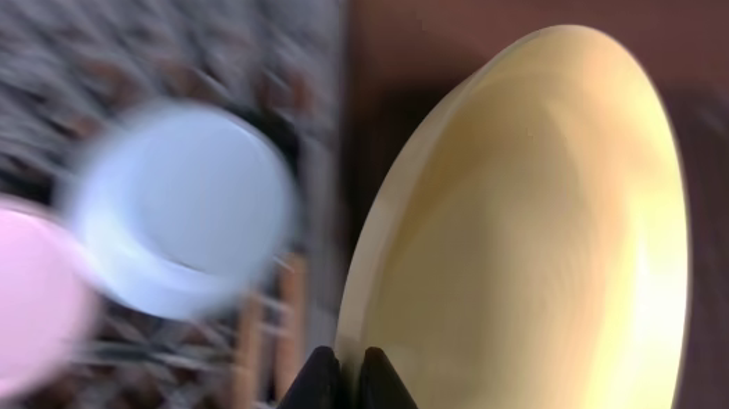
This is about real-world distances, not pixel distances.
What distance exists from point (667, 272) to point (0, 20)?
480mm

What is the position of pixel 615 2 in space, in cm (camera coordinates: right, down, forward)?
(21.0, -17.0, 38.9)

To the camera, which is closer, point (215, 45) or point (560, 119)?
point (560, 119)

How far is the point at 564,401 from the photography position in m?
0.153

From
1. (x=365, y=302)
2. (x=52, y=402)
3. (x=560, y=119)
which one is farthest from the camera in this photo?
(x=52, y=402)

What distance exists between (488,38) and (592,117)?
0.803ft

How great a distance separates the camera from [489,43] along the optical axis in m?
0.371

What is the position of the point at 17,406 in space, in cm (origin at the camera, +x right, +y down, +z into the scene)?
(-21.3, 12.5, 26.1)

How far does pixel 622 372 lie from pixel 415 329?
99 mm

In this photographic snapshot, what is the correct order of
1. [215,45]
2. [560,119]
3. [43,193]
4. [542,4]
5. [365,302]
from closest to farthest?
1. [365,302]
2. [560,119]
3. [43,193]
4. [215,45]
5. [542,4]

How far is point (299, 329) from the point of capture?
27.6cm

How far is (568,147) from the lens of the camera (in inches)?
6.04

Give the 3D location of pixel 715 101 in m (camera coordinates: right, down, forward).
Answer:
(0.267, -0.078, 0.355)

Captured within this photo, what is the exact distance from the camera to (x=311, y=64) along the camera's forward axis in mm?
353

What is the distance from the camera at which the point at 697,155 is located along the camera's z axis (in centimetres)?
34.0

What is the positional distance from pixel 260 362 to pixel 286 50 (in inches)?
9.18

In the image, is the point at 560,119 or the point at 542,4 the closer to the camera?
the point at 560,119

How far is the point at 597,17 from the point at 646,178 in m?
0.274

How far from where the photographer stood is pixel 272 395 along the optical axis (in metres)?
0.268

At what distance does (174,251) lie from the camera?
8.06 inches

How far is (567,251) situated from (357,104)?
0.743 ft

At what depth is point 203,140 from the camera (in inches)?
8.91

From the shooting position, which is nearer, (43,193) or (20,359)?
(20,359)
